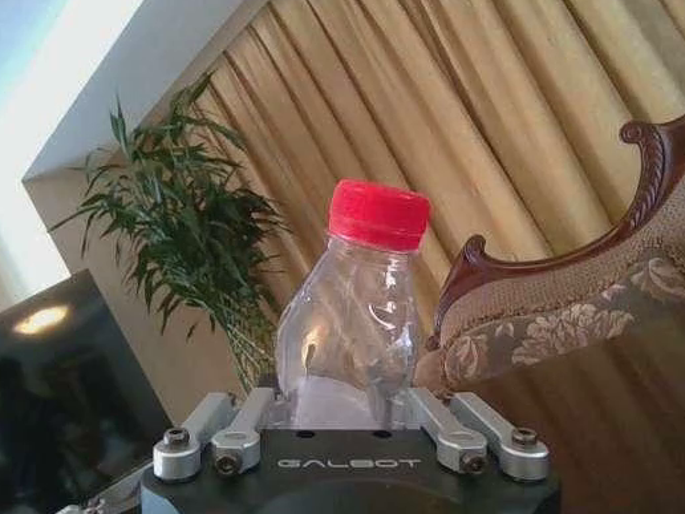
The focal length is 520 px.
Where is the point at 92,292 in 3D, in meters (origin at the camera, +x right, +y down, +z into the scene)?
(-1.210, 0.173, 2.429)

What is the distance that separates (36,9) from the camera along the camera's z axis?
1.974 metres

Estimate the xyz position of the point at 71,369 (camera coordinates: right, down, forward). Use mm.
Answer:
(-1247, 519, 2289)

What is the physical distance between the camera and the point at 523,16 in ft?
6.697

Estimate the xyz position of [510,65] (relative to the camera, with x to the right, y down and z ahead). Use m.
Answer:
(0.658, -0.753, 2.097)

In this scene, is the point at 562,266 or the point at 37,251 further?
the point at 37,251

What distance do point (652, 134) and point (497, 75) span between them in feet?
2.604

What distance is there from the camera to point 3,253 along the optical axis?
2835 millimetres

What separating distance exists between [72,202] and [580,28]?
2502 millimetres

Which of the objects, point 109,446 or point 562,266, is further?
point 109,446

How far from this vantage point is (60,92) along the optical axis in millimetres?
2229

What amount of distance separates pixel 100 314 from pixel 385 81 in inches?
67.80

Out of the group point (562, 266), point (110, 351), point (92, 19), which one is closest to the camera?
point (562, 266)

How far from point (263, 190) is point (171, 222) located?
2.539ft

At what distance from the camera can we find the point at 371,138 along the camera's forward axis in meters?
2.455

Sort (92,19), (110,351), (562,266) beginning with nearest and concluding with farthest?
(562,266), (92,19), (110,351)

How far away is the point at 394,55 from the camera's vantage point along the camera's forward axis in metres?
2.313

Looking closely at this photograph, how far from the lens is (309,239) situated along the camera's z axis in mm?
2739

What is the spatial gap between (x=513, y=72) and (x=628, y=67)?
0.396m

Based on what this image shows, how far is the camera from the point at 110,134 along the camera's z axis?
271.0 centimetres

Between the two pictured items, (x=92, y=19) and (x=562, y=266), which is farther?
(x=92, y=19)

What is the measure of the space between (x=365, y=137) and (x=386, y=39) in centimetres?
43.4

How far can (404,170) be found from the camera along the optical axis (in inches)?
95.14
